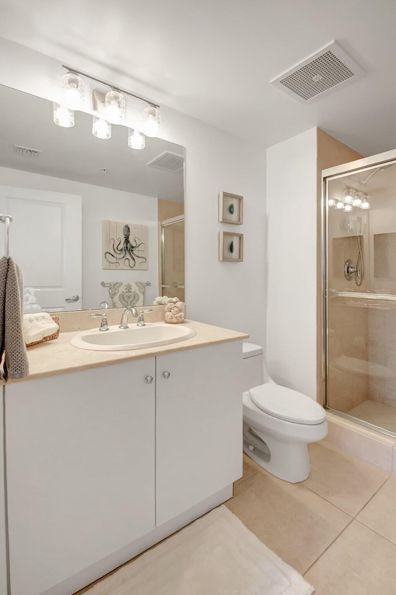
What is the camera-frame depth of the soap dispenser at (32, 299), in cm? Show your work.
Edges: (32, 288), (32, 313)
True size parallel to the image plane ≈ 12.7 cm
Size in pixels = 313 - 288 = 25 px
Focal length ≈ 280 px
Distance from the camera = focal length · true size / size in pixels = 280 · 12.7 / 25 = 142.2 cm
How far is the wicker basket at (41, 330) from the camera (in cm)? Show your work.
Edges: (23, 329), (59, 329)
True size parallel to the image plane ≈ 16.2 cm
Size in pixels = 59 - 23 = 36 px
Distance from the camera = focal length · true size / size in pixels = 280 · 16.2 / 36 = 126.0 cm
